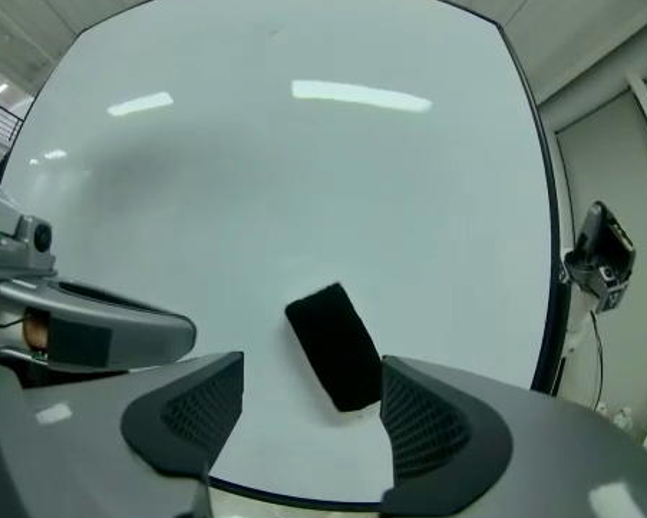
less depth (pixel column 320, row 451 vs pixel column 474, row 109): pixel column 320, row 451
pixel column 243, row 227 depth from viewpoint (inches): 8
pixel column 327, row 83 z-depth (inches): 9
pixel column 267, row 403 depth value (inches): 8
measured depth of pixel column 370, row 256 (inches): 8
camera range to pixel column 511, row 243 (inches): 9
